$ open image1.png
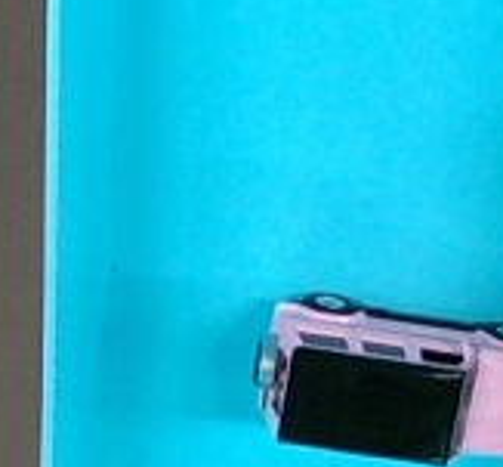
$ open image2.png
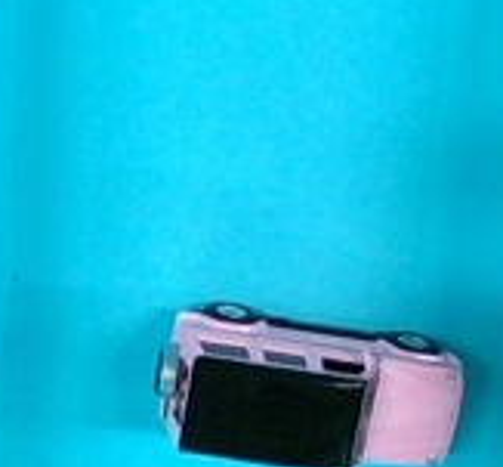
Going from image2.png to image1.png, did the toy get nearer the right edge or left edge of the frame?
right edge
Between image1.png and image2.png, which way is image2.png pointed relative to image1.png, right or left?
right
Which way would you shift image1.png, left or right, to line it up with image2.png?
left
